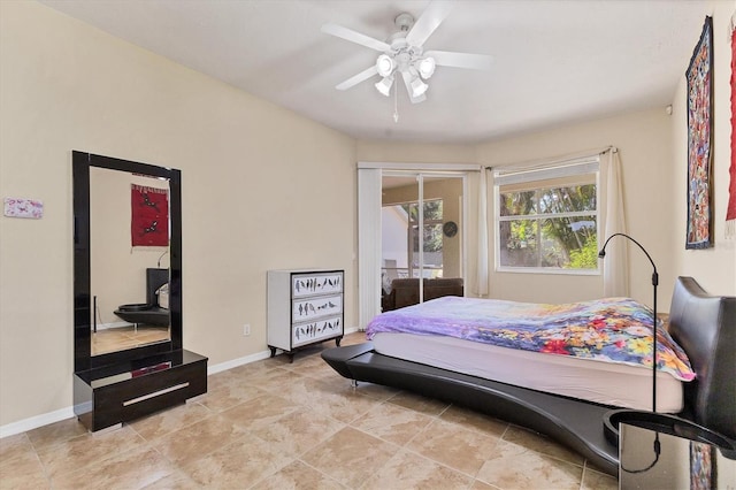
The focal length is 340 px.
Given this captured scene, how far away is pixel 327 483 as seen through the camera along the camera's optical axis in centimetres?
172

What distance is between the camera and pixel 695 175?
261 centimetres

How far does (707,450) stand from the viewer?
4.03ft

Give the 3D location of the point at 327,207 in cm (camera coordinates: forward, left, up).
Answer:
(460, 55, 50)

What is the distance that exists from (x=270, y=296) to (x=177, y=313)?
0.95 meters

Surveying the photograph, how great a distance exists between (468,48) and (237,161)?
239 centimetres

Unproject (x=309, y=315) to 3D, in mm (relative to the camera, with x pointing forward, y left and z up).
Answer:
(3754, 633, -771)

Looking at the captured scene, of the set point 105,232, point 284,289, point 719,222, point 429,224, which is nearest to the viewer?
point 719,222

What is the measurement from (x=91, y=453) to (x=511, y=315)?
2.93 m

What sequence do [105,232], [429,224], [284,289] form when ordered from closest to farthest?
1. [105,232]
2. [284,289]
3. [429,224]

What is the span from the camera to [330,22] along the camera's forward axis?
2.46 metres

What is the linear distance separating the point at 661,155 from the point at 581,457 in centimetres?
370

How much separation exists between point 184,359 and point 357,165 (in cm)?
339

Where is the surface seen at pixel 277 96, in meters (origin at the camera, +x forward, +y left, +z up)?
(3.67, 0.96, 1.59)

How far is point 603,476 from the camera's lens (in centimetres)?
173

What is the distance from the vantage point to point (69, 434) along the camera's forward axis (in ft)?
7.19

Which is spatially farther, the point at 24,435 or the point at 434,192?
the point at 434,192

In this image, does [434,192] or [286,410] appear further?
[434,192]

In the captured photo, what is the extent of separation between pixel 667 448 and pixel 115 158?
3690 mm

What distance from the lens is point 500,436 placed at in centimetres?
214

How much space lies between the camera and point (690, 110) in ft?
9.11

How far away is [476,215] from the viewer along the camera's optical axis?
5289 millimetres
